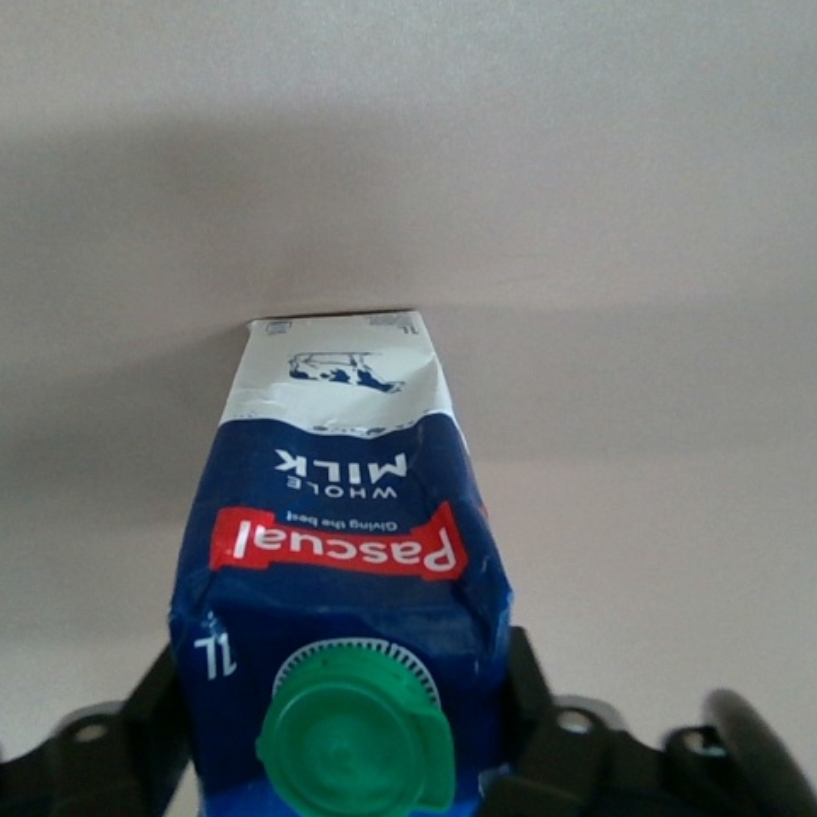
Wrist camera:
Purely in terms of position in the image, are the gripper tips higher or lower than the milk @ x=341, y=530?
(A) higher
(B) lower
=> B
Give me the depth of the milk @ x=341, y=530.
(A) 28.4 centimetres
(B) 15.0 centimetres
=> B
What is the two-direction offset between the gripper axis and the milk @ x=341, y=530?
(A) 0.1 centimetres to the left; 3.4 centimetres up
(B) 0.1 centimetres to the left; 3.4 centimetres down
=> A
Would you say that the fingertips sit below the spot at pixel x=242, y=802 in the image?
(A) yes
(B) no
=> B
